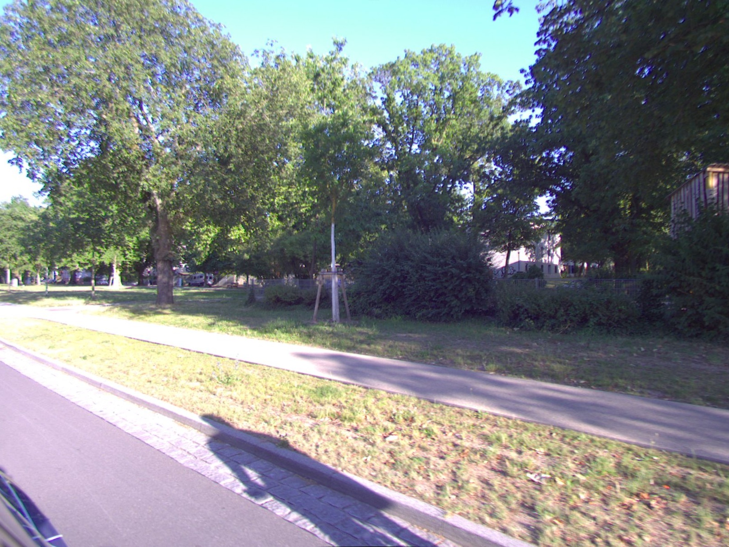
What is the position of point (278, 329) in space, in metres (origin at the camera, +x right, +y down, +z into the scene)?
(-2.16, 1.36, 11.50)

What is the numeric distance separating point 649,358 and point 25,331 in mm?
16594

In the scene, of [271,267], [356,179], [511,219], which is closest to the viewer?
[356,179]

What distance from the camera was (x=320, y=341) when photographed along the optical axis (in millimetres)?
9738

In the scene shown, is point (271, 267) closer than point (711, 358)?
No

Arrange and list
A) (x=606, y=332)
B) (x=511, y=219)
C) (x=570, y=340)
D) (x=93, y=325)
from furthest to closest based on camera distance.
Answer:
(x=511, y=219)
(x=93, y=325)
(x=606, y=332)
(x=570, y=340)

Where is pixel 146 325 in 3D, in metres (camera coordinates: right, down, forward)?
(-7.01, 1.62, 14.87)

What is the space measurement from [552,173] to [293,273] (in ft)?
66.6

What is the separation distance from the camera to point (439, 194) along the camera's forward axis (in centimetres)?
3635

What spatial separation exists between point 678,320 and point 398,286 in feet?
20.2

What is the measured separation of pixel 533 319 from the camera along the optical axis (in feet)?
33.2

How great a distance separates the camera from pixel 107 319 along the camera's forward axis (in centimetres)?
1700

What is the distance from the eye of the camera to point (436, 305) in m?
11.7

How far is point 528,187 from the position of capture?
2816cm

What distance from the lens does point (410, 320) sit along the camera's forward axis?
1195 cm

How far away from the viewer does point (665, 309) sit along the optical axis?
8.44m

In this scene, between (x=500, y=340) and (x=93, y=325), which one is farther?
(x=93, y=325)

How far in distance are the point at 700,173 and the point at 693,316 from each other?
6253 mm

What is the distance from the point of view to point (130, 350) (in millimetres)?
9838

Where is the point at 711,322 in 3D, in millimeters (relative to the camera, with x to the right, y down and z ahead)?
(5988, 809, 7666)

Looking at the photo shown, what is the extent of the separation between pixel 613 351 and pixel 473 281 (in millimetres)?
4304

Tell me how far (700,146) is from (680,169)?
4.00 feet

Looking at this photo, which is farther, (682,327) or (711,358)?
(682,327)
